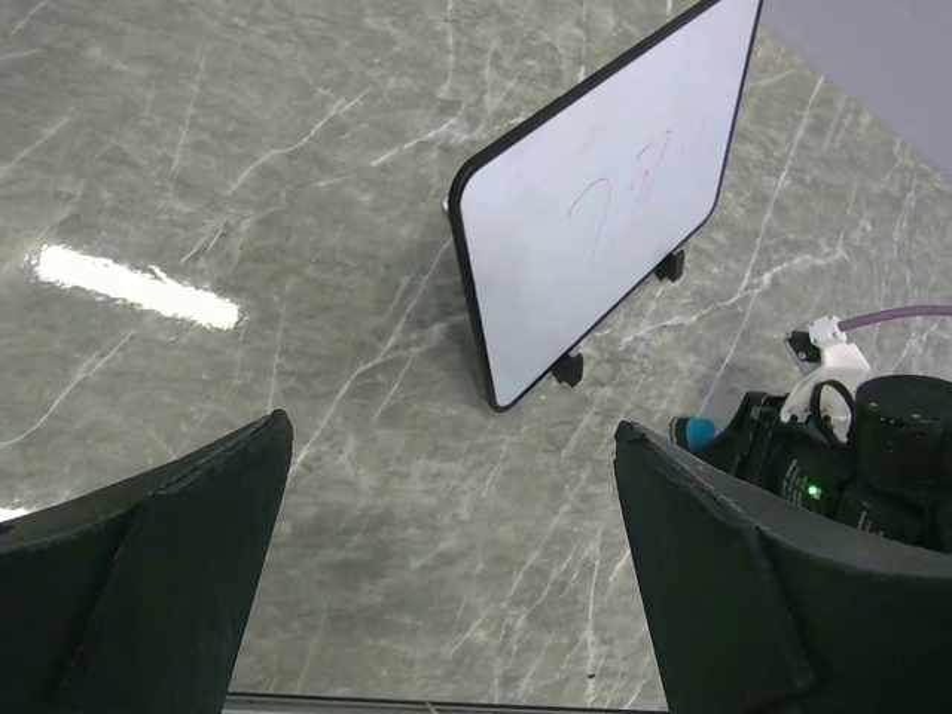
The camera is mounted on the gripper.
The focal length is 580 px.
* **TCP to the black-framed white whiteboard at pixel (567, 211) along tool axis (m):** 0.22
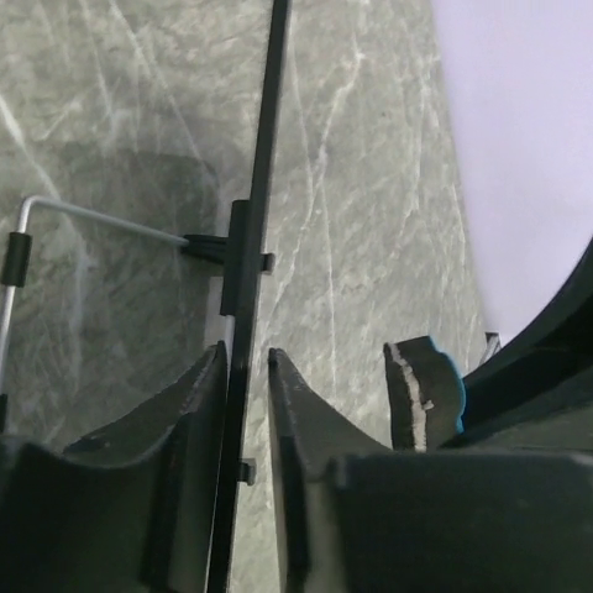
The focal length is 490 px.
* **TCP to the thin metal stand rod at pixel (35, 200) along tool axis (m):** 0.11
